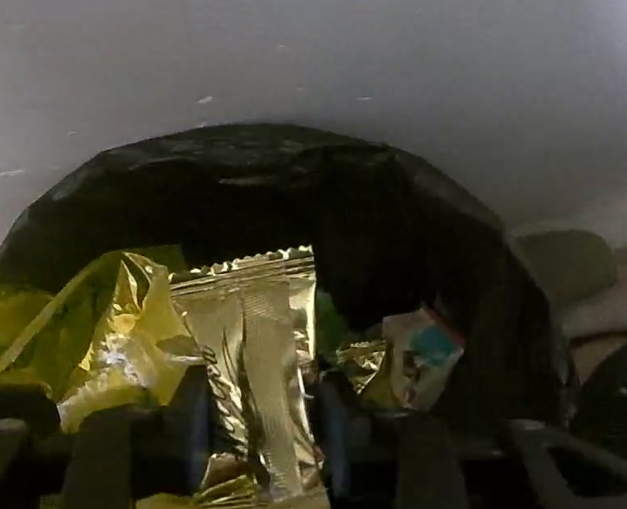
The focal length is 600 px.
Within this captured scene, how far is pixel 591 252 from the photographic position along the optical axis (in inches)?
15.12

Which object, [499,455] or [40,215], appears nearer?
[499,455]

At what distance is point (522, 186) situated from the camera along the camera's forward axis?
1.052 ft

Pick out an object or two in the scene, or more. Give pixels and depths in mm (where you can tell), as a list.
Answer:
- colourful scrap (422,349): 310 mm
- pale gold candy wrapper (264,369)

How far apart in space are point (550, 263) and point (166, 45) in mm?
297

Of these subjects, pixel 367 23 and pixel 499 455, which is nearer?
pixel 499 455

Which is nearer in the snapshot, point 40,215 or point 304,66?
point 304,66

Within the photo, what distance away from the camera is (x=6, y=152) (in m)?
0.229

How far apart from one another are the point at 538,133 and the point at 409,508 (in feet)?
0.736

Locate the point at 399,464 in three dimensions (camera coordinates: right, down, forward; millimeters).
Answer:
(12, 29, 79)

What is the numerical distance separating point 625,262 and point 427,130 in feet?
0.883

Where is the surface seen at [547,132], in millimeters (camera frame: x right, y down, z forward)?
(106, -54, 256)

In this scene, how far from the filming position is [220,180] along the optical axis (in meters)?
0.237

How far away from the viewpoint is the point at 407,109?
229 mm

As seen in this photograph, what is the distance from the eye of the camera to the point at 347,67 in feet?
0.643

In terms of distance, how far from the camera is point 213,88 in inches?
7.99

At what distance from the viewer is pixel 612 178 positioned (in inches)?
12.61

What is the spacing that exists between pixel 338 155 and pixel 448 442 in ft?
0.471
